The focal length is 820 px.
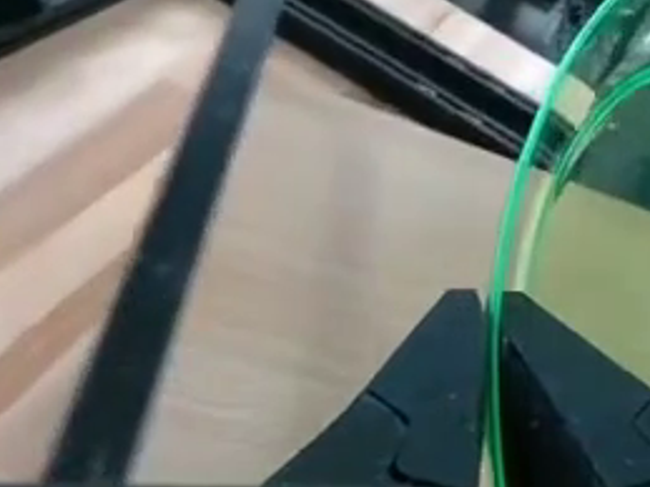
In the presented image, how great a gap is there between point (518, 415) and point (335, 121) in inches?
6.55

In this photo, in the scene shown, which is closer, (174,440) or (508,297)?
(508,297)

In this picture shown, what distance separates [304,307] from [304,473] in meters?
0.126

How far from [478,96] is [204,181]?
1.387 feet

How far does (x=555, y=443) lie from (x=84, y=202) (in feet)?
1.148

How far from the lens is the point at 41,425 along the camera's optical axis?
31.3 cm

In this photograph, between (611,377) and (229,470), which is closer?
(611,377)

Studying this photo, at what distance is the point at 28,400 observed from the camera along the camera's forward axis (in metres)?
0.319

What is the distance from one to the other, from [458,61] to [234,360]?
43.5 centimetres

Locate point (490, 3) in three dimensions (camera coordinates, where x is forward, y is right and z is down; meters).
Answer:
(2.392, 0.506, -0.730)

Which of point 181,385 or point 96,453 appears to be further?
point 181,385

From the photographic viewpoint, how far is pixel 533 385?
0.254 ft

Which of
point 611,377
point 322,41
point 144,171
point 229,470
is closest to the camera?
point 611,377

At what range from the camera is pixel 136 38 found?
0.493 metres

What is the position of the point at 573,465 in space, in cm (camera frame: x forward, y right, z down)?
(6.7, 2.1, 1.8)

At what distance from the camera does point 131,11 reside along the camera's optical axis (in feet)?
1.673

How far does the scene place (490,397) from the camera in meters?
0.090

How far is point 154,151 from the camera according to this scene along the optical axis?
43.2cm

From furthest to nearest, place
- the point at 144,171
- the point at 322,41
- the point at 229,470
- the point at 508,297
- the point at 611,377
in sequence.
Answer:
the point at 322,41 → the point at 144,171 → the point at 229,470 → the point at 508,297 → the point at 611,377

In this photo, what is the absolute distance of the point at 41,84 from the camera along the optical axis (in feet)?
1.434

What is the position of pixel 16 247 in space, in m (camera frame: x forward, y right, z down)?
(0.363, -0.130, 0.001)

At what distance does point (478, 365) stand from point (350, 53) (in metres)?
0.475

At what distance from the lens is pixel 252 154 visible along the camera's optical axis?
21.7 cm
